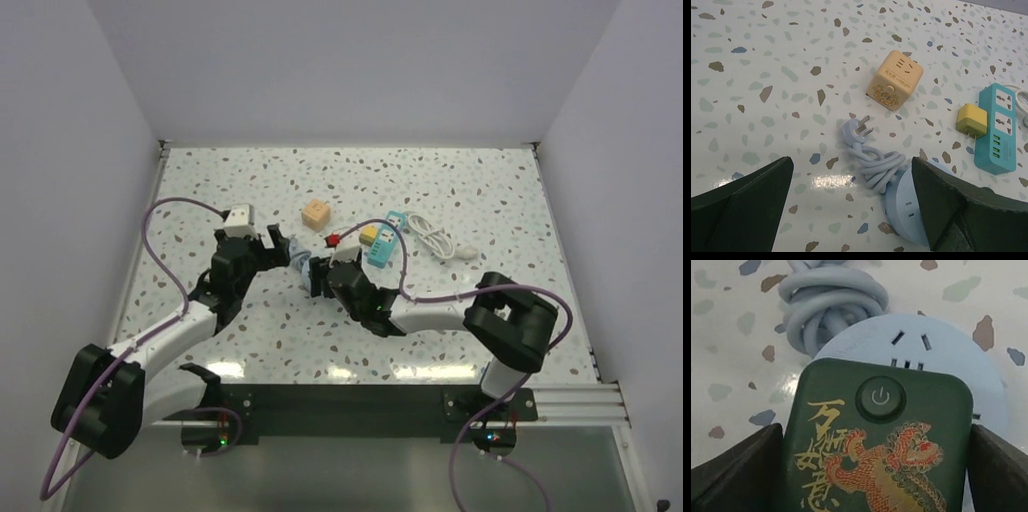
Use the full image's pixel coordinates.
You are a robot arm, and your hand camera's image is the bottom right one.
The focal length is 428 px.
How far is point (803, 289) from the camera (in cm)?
21.5
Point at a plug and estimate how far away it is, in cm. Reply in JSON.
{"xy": [873, 454], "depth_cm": 12.9}
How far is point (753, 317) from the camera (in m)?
0.27
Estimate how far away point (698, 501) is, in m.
0.08
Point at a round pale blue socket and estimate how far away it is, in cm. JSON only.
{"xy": [956, 351], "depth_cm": 20.0}
